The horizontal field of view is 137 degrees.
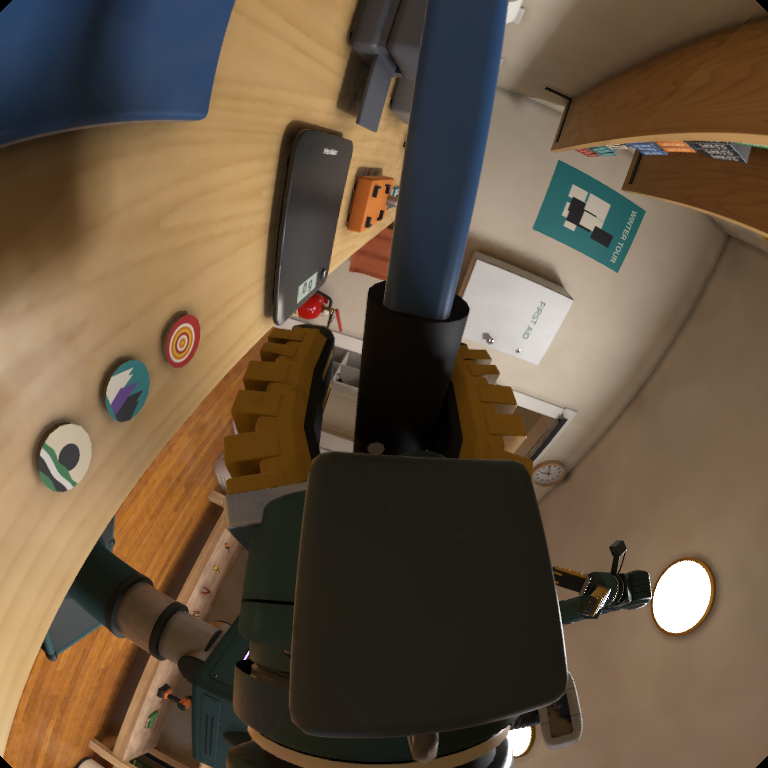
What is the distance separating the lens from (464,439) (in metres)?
0.096

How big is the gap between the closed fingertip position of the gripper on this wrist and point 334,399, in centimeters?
334.7

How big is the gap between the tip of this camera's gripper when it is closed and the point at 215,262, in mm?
180

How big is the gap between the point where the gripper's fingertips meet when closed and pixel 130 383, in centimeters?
15.6

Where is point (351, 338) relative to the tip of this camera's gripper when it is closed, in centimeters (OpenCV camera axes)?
(-16.8, -23.6, 154.0)

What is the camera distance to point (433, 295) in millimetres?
77

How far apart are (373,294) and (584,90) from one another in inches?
45.07

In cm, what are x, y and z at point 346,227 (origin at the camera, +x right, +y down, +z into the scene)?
(-6.8, -28.2, 53.1)

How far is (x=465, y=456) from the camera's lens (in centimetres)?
9.0

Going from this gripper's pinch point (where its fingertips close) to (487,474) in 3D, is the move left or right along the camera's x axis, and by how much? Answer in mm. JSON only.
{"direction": "right", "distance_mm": 16}

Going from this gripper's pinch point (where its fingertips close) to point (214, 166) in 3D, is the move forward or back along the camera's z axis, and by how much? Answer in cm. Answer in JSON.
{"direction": "forward", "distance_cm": 3.2}

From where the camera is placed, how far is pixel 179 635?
0.372 metres

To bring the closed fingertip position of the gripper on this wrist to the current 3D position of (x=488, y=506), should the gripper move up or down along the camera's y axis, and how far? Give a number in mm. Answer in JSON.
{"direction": "down", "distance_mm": 18}

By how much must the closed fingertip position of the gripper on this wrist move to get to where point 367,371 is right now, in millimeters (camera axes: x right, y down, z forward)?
(-3, -1, -33)

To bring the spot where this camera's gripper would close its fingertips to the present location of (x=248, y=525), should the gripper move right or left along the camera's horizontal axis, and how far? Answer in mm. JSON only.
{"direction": "left", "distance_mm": 29}

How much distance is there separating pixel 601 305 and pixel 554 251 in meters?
0.369

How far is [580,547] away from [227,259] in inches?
84.09

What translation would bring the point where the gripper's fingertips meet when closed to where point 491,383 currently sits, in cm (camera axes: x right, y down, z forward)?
(4.4, 0.2, -0.9)

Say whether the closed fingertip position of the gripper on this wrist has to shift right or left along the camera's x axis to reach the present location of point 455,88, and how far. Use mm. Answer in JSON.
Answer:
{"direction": "right", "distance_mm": 17}

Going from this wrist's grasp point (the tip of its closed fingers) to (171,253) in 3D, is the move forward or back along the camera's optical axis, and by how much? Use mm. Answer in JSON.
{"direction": "forward", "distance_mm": 33}
